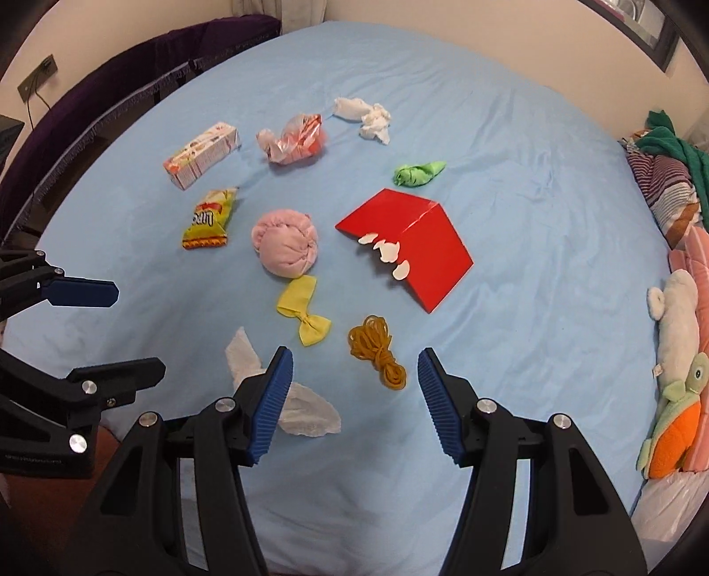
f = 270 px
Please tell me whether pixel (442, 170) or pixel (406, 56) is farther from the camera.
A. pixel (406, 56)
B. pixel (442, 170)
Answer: A
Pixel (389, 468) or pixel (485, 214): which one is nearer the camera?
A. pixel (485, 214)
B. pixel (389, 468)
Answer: B
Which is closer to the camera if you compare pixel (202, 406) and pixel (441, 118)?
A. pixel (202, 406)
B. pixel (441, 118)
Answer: A
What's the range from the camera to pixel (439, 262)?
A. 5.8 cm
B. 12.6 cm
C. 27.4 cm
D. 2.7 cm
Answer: C
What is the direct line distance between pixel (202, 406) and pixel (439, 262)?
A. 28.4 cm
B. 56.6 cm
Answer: A
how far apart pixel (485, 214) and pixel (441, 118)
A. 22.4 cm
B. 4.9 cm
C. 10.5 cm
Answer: A
